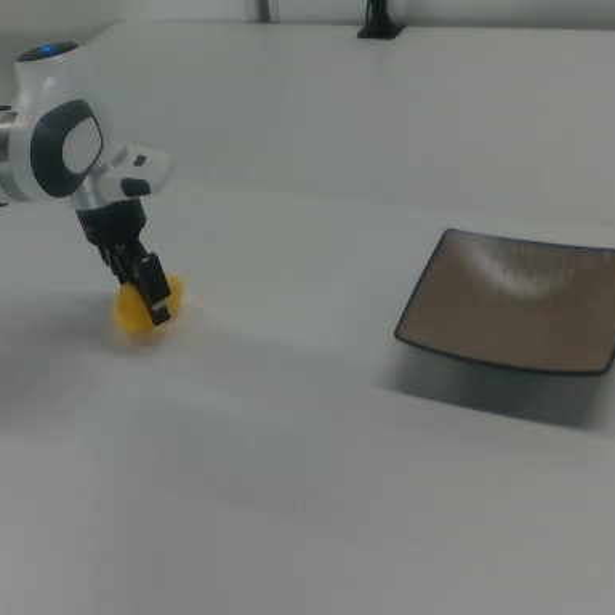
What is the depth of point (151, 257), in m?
1.094
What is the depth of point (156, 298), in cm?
111.2
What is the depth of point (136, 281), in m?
1.129
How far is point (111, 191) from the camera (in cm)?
106.0
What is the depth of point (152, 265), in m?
1.095
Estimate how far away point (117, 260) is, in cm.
112.8
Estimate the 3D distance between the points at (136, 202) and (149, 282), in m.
0.093
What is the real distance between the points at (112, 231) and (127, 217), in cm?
2.3
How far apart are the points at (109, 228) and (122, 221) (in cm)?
1.6
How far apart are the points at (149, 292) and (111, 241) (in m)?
0.073
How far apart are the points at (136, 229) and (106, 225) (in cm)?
3.8
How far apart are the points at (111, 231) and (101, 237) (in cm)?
1.5
